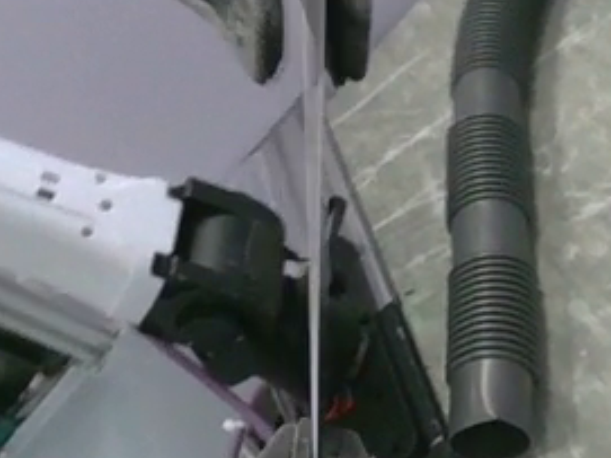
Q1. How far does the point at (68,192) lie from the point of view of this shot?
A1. 49.4 centimetres

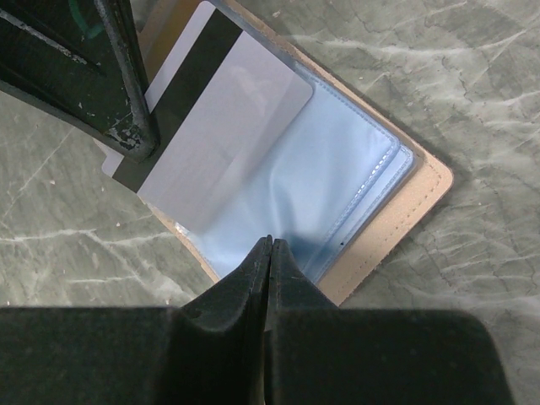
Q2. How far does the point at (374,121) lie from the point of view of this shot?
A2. 13.4 centimetres

